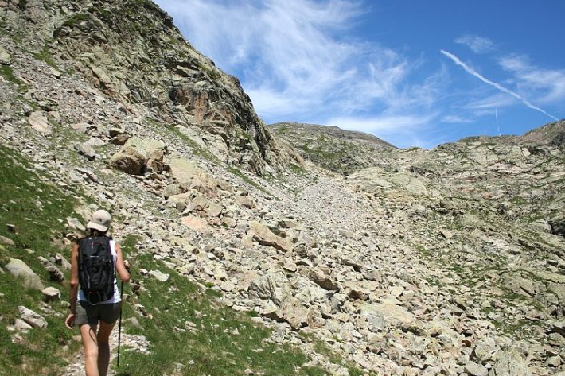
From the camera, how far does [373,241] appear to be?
41803 mm

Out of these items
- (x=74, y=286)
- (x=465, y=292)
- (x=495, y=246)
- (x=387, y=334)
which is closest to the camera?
(x=74, y=286)

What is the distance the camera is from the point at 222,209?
31.1 metres

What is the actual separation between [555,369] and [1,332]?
3311 centimetres

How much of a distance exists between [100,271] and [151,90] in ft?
152

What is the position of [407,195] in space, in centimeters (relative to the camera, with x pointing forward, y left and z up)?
(5953, -1952, -128)

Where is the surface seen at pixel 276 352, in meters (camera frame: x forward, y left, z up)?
(18.54, 0.29, -8.07)

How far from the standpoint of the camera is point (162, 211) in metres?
28.0

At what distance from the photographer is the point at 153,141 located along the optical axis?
117ft

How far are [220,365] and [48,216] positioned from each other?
11193 millimetres

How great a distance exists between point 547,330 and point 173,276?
29850 mm

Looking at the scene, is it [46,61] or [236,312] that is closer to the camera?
[236,312]

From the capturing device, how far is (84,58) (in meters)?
44.6

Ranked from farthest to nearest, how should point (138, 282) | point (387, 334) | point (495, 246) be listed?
point (495, 246)
point (387, 334)
point (138, 282)

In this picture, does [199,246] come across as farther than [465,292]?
No

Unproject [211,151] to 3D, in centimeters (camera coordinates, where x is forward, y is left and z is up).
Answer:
(4775, 884, 451)

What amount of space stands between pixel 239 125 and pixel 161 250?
3751cm

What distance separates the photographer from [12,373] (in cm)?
840

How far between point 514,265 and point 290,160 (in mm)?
43167

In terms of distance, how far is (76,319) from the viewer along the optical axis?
26.3ft

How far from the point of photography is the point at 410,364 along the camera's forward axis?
74.1ft

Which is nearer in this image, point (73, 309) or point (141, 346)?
point (73, 309)

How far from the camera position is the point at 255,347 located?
18.1m
